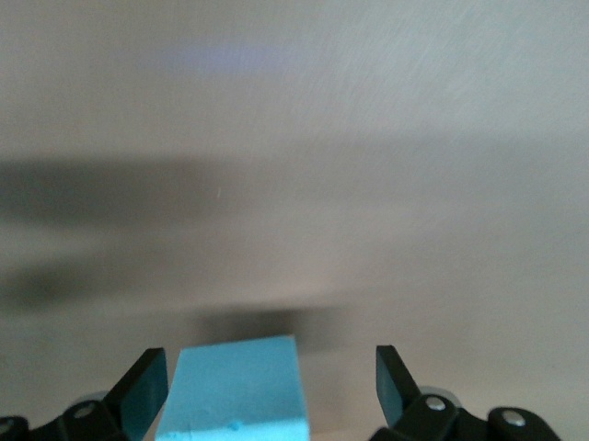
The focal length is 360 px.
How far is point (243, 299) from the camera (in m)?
0.18
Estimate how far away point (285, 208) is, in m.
0.17
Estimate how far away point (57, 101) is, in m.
0.15
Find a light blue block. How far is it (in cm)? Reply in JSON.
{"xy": [236, 390], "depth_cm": 14.6}
